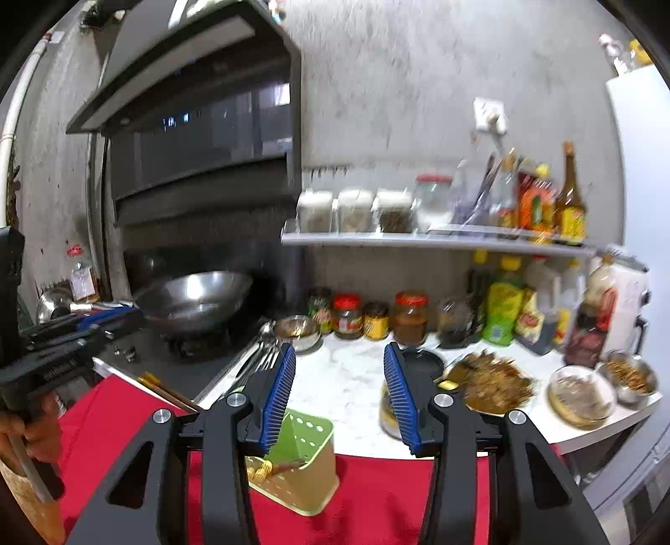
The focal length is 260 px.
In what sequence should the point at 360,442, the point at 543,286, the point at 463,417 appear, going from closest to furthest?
the point at 463,417, the point at 360,442, the point at 543,286

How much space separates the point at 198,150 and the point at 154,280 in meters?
0.588

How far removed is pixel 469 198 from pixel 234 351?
680 millimetres

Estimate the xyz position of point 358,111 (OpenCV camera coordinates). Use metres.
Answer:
(0.053, -0.459, 0.565)

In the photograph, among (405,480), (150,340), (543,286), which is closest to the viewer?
(405,480)

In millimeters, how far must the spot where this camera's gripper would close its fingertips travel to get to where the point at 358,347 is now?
548

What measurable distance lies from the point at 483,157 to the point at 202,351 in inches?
35.32

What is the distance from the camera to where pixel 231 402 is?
0.240ft

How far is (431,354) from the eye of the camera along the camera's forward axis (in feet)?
1.244

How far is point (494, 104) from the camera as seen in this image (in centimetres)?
46.7

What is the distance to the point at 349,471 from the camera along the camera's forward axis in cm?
30.9

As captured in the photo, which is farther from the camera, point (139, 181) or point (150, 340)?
point (139, 181)

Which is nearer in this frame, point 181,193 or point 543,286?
point 543,286

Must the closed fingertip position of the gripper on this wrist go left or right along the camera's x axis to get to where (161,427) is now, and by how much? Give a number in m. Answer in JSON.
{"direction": "left", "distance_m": 0.055}

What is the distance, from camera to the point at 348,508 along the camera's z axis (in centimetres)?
24.7

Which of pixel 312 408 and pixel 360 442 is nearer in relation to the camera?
pixel 360 442

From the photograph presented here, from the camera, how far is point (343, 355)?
62.6 cm

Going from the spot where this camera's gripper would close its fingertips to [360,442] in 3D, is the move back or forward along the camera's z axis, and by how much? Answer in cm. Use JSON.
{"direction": "forward", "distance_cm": 24.1}

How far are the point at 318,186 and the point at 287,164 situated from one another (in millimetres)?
103

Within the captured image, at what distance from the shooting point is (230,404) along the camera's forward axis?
0.072 metres

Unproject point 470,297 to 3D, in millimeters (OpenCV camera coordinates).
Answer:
(341, 29, 604)

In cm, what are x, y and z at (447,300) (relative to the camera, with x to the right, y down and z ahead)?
(27.7, 3.6, 61.3)

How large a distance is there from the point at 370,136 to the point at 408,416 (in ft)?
2.189

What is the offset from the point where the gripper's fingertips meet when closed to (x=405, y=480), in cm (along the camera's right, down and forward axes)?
(9.6, 24.1, 15.5)

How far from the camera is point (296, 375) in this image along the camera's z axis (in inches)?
21.83

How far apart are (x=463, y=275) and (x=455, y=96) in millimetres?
493

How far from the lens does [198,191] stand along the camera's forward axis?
69.8 centimetres
